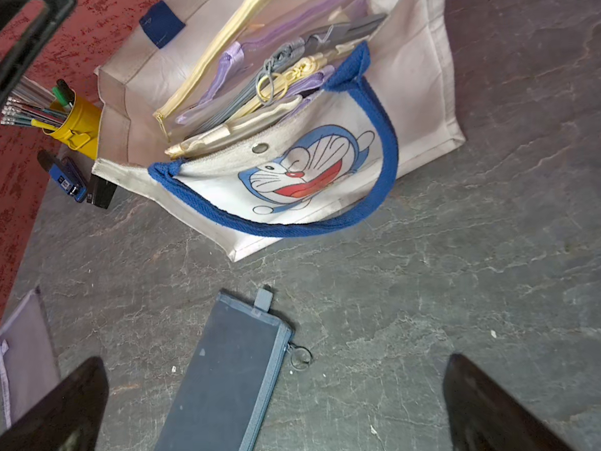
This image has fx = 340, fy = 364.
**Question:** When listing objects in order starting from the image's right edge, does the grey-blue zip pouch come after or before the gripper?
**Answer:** After

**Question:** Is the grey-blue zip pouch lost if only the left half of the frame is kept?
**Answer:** No

